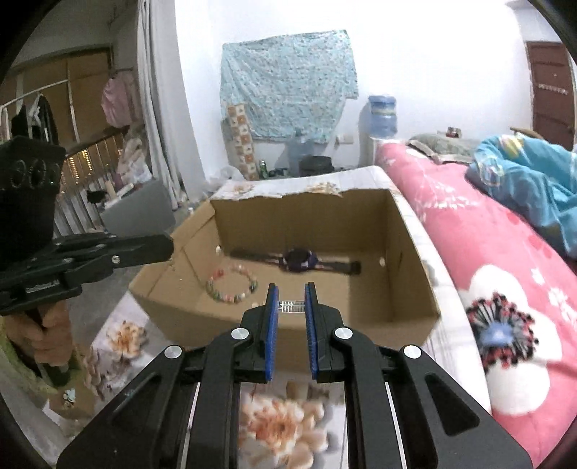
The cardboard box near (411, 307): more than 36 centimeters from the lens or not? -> nope
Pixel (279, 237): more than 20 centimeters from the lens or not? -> yep
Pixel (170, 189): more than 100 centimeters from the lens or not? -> yep
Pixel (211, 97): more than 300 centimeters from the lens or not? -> nope
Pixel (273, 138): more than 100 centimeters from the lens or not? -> yep
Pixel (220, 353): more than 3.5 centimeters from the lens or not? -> yep
